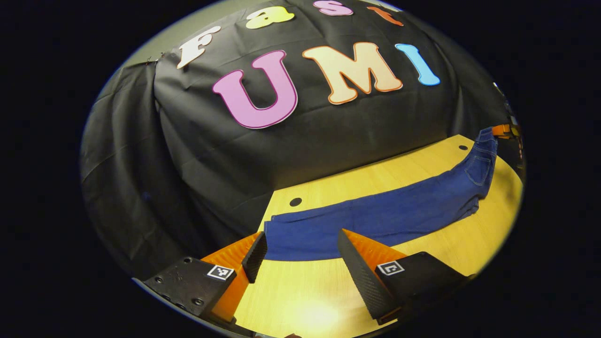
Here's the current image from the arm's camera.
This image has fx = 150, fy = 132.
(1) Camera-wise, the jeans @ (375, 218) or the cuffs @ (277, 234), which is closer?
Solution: jeans
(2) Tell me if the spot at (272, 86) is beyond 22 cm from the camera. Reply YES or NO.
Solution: YES.
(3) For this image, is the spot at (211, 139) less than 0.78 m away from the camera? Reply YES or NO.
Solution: YES.
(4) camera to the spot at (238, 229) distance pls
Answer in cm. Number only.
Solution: 78.6
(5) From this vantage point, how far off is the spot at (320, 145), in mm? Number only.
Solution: 555
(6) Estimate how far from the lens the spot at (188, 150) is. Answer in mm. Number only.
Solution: 558
